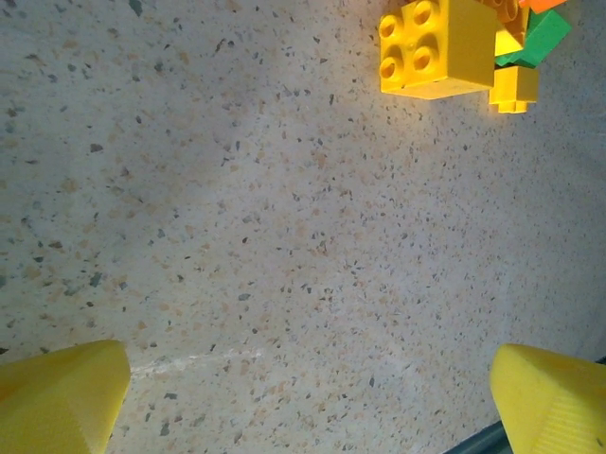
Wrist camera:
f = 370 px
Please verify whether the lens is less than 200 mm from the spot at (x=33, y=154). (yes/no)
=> yes
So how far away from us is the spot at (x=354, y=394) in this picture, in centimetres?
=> I'd estimate 17.1 cm.
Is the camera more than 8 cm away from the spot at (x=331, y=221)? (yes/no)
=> yes
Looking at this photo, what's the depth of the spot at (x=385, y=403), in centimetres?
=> Looks like 18.7 cm.
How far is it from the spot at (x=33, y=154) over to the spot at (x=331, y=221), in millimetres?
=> Estimated: 100 mm.
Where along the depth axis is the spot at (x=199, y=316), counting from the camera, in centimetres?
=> 11.9 cm from the camera.
